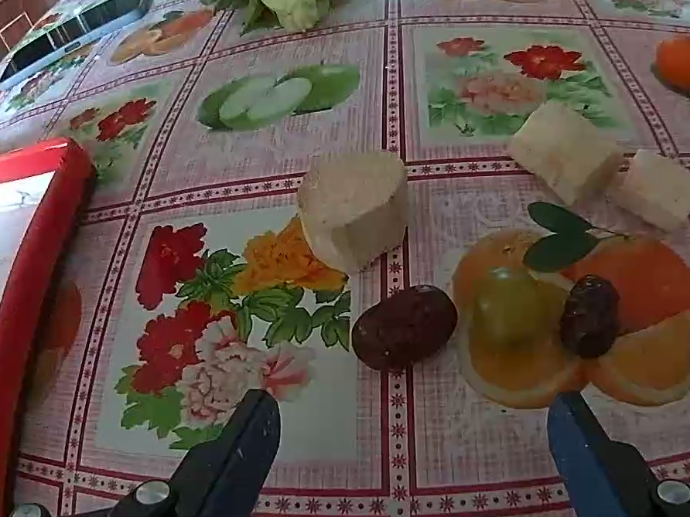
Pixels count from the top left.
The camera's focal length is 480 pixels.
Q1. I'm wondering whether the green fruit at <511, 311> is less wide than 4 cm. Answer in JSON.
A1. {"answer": true}

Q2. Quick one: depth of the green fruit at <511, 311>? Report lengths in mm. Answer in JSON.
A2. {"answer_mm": 133}

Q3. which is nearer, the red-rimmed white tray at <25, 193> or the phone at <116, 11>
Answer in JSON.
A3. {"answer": "red-rimmed white tray"}

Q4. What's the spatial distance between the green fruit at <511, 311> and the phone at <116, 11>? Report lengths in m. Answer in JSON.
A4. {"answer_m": 0.423}

